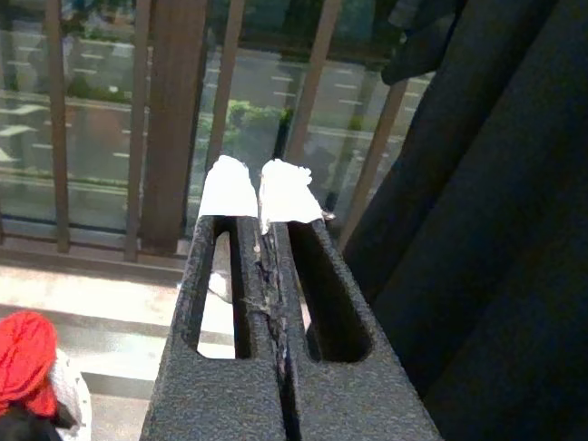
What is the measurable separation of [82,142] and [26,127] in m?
0.10

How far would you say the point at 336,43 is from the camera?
2.785 ft

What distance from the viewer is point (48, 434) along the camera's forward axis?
2.783 ft

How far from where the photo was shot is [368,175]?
3.318 ft

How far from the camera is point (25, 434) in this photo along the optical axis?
824mm

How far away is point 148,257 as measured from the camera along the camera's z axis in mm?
1092

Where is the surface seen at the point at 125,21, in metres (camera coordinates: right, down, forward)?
(-0.246, -0.289, 0.814)

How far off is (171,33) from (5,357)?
550mm

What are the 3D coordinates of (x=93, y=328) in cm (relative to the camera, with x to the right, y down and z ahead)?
(-37.7, 20.3, 105.8)

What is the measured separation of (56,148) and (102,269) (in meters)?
0.26

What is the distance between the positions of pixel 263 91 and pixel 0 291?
611 mm

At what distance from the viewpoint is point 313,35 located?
84.0 cm

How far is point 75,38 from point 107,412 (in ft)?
2.22

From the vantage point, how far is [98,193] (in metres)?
1.03

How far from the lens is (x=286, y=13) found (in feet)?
2.67

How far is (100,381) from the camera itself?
107.6 centimetres

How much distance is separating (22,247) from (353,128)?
0.65m

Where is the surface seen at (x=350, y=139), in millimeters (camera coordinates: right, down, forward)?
(84, -131, 963)
